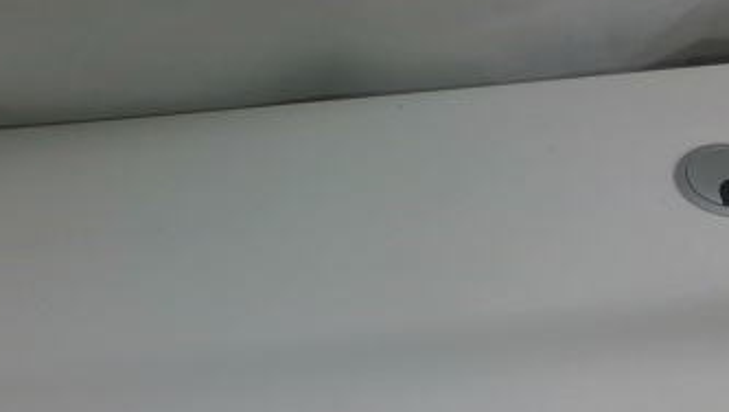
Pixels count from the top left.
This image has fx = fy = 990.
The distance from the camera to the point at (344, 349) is 468 millimeters.
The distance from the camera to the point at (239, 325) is 484 millimeters.
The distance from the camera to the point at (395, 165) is 563 millimeters.
